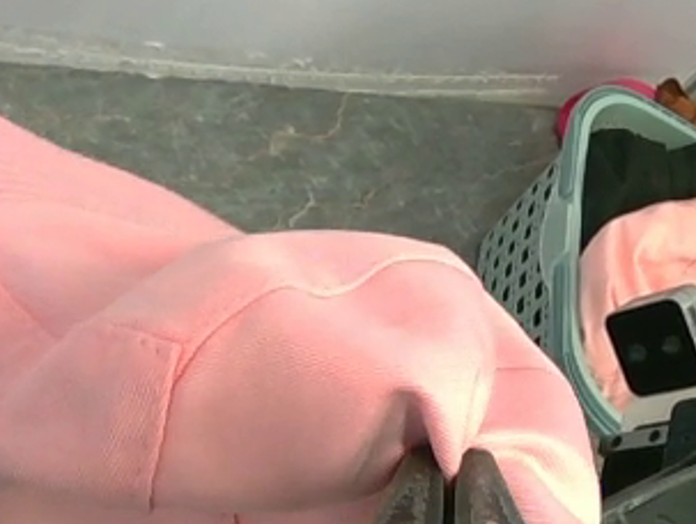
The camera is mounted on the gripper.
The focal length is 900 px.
Input: Can you tell how much farther the camera is from the point at x=90, y=150 than from the point at x=40, y=426?
A. 19.5 centimetres B. 76.0 centimetres C. 48.3 centimetres D. 30.7 centimetres
Output: C.
Input: Out of the point at x=178, y=371 and the point at x=511, y=194, which is closer in?
A. the point at x=511, y=194 B. the point at x=178, y=371
Output: B.
Input: the point at x=329, y=274 or the point at x=472, y=141 nearer to camera
A. the point at x=472, y=141 B. the point at x=329, y=274
Output: B.
Input: Taking depth into account, what's the distance between the point at x=329, y=274 and the point at x=511, y=194?
A. 66.7 centimetres B. 40.2 centimetres C. 14.7 centimetres D. 24.3 centimetres
Output: A.
Input: Give me the range from the camera to the point at x=474, y=318.
A. 10.2 centimetres B. 16.1 centimetres C. 6.5 centimetres D. 4.1 centimetres
Output: B.
